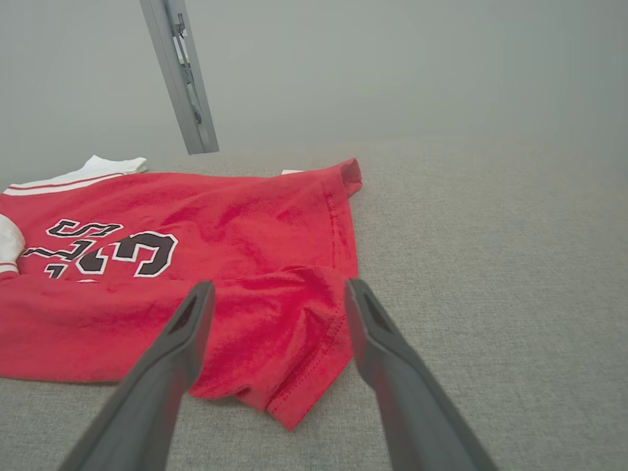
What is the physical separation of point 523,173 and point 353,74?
1.314 ft

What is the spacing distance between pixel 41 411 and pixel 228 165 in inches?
11.76

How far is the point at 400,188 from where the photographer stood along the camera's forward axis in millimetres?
322

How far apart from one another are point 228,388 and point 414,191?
0.242 m

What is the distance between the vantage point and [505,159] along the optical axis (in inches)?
14.69

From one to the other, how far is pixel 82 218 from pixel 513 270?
14.20 inches

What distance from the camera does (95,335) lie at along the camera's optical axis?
0.178 meters

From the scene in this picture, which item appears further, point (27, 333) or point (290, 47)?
point (290, 47)

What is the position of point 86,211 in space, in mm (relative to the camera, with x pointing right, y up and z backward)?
(-216, 24, -285)

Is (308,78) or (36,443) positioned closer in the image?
(36,443)

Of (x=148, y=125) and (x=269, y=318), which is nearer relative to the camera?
(x=269, y=318)

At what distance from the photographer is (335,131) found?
0.706m

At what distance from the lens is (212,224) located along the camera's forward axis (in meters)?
0.260

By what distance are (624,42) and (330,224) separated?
70.8 cm

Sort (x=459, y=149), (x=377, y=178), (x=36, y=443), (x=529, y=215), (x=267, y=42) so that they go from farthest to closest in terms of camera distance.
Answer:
(x=267, y=42) > (x=459, y=149) > (x=377, y=178) > (x=529, y=215) > (x=36, y=443)

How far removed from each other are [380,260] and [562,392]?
0.407 ft

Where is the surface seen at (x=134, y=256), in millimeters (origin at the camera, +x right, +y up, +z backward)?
(-138, -15, -233)

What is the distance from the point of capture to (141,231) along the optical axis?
0.259m

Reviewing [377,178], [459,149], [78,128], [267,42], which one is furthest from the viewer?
[78,128]

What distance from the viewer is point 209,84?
0.643 m

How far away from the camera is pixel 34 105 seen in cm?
63.5

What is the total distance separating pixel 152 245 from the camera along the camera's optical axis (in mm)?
240

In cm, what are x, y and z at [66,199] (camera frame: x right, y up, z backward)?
(-24.9, 3.8, -29.9)
